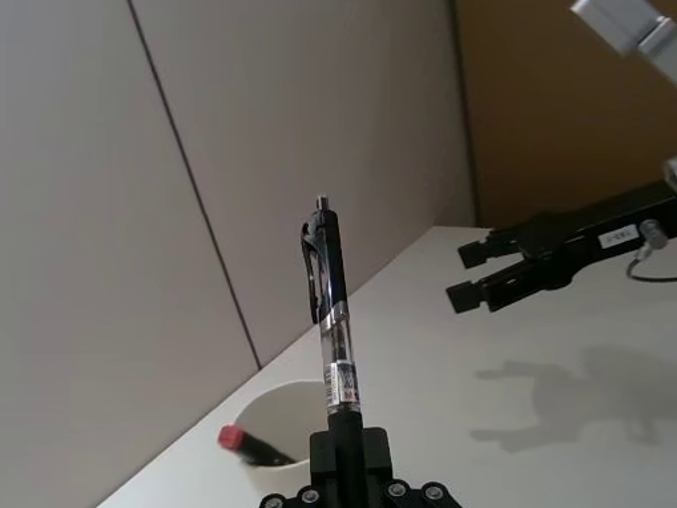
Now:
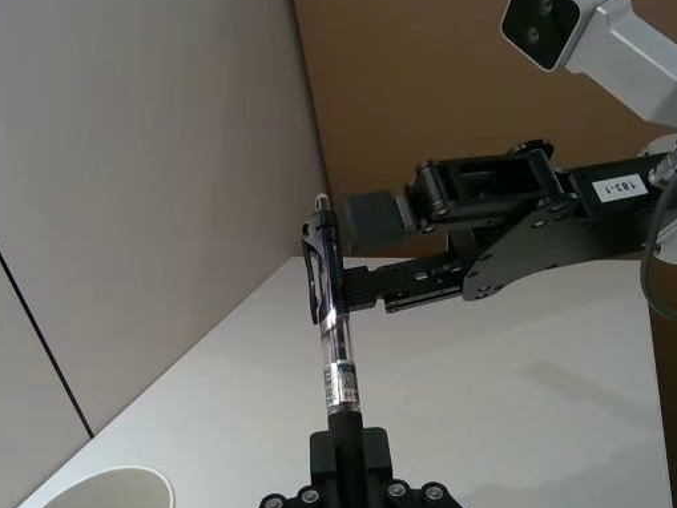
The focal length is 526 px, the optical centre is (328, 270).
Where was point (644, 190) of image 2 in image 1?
moved
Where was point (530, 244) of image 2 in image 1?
moved
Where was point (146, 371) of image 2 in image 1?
[303, 319]
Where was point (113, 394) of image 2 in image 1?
[277, 335]
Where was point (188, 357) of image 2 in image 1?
hidden
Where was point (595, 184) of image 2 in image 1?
moved
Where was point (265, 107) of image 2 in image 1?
[414, 82]
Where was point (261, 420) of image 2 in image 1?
[407, 367]
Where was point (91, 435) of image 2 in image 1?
[259, 366]
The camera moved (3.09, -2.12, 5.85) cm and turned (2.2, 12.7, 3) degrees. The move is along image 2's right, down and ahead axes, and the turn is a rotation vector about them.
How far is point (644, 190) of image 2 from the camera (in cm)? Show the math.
Match in image 1: it moved, so can't triangulate
Depth ≈ 19.9 cm
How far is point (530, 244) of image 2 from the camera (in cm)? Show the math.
Match in image 1: it moved, so can't triangulate
Depth ≈ 20.0 cm
